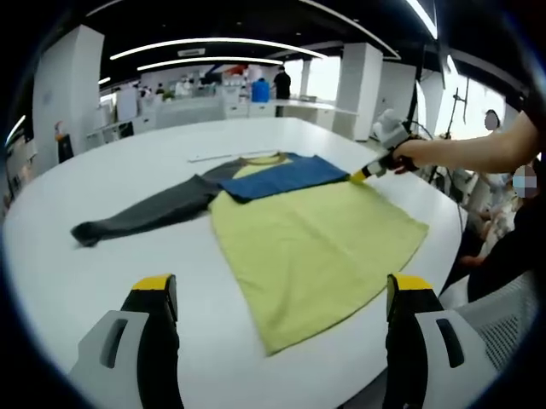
Question: How much more remote from the camera is the surface at 159,77 than the surface at 340,233?
Answer: Around 3.571 m, I think.

Question: How far is the surface at 338,184 to the garment @ 311,243?
Answer: Roughly 0.205 m.

Question: Checking: how far is the garment @ 311,243 from my camera right now?
Answer: The camera is 0.252 m from the garment @ 311,243.

Question: Determine whether the surface at 338,184 or the surface at 395,89 is closer to the camera.
Answer: The surface at 338,184, it seems.

